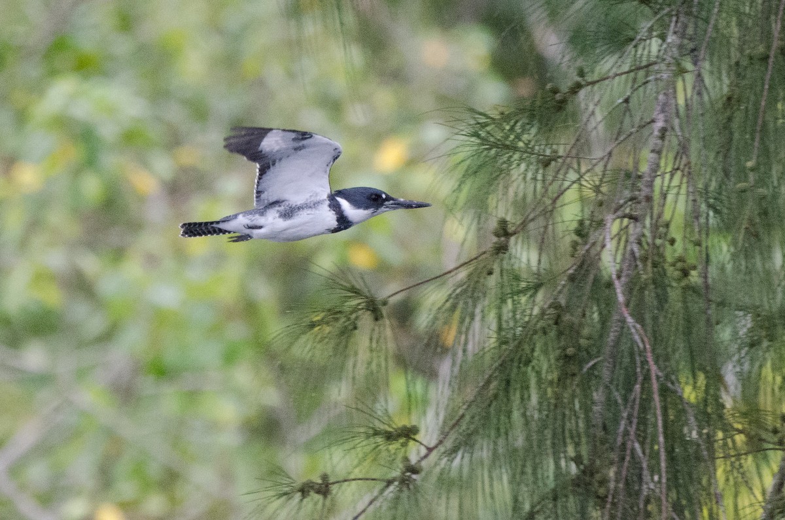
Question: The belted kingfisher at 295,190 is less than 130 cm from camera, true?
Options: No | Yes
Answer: No

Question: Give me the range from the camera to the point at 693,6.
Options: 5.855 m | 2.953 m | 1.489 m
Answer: 1.489 m

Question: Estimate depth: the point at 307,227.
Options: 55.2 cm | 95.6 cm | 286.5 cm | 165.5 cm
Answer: 165.5 cm

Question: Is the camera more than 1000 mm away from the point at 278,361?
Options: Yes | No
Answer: Yes

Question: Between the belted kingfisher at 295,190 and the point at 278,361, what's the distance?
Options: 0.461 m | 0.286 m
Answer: 0.286 m

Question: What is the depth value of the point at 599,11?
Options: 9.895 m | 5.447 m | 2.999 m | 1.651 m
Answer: 1.651 m

